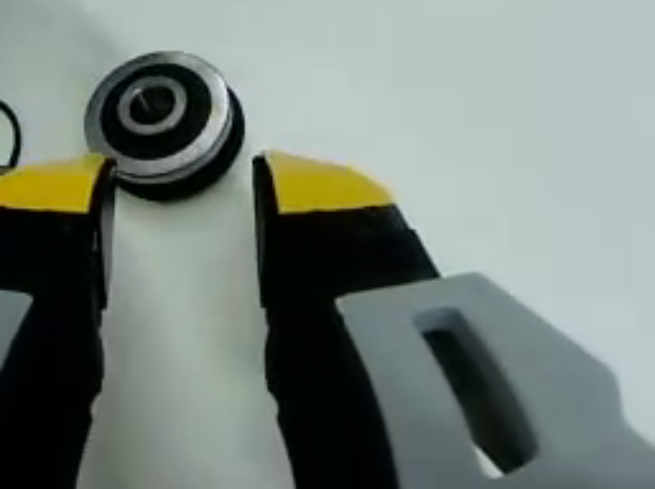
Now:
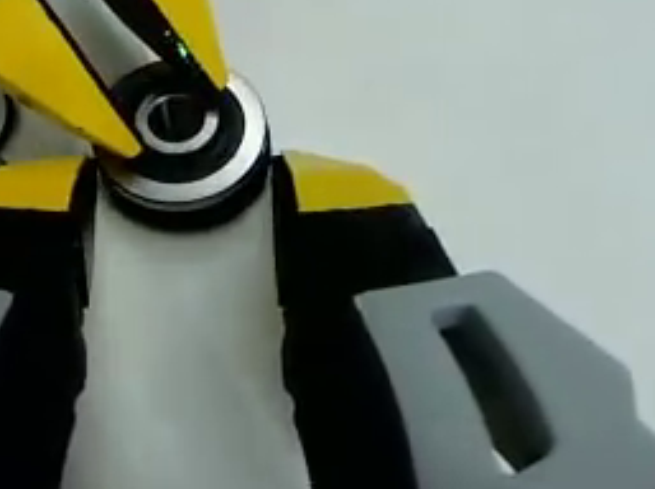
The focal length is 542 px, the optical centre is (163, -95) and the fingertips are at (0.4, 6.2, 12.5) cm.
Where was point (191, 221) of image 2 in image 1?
[177, 190]
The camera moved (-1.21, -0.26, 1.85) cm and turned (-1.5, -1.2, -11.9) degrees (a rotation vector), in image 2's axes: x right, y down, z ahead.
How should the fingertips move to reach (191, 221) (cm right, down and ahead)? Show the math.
In image 1: (177, 190)
Lens distortion: too large to triangulate
Depth by eye: about 11.2 cm
Right of the camera: about 0.7 cm
Down from the camera: about 7.5 cm
Offset = (right, down, depth) - fingertips = (0.7, 7.5, 11.2) - (0.4, 6.2, 12.5) = (0.3, 1.3, -1.3) cm
Between the fingers? maybe
